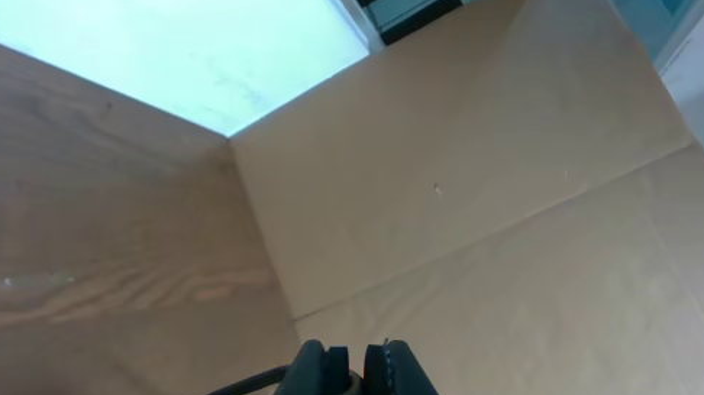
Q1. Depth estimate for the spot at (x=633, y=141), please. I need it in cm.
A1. I'd say 74.7 centimetres.

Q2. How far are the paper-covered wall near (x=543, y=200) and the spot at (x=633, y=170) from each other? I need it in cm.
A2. Best guess: 14.4 centimetres.

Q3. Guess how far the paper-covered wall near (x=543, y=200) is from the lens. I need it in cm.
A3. It's about 78.4 centimetres away.

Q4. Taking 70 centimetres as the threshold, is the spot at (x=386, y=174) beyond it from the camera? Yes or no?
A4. yes

